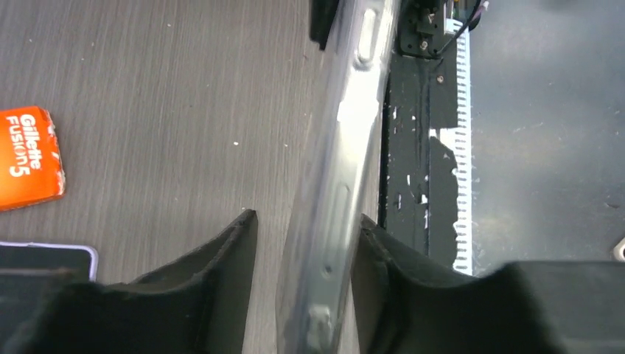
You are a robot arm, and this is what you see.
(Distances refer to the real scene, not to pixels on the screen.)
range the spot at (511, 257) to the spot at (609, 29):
44.2 cm
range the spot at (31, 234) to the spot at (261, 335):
27.4 cm
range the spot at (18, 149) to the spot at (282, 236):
29.7 cm
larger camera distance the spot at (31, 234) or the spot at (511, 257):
the spot at (511, 257)
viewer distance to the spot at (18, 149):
33.1 cm
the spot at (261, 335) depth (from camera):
37.1 cm
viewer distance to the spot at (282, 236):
39.2 cm
